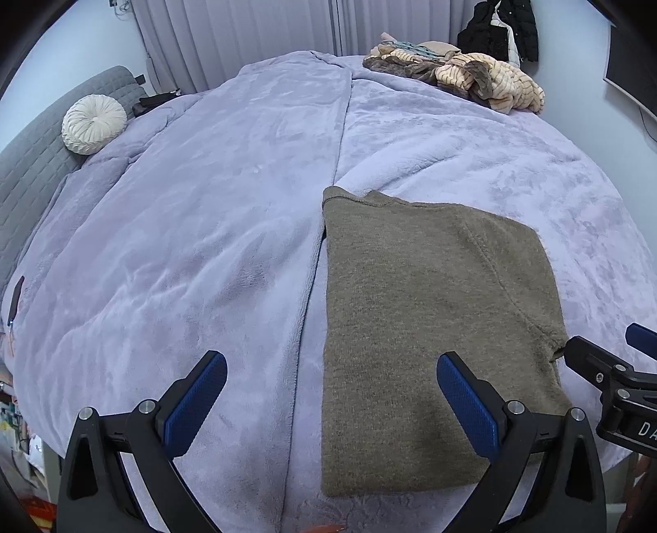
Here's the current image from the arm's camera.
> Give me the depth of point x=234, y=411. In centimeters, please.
18.1 centimeters
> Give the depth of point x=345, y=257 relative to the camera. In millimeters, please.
220 millimeters
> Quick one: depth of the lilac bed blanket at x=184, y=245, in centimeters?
29.0 centimeters
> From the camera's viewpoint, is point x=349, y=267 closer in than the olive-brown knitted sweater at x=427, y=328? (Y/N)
N
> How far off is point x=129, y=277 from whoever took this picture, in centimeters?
27.2 centimeters
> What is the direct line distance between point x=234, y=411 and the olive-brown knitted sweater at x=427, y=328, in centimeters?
16.9 centimeters
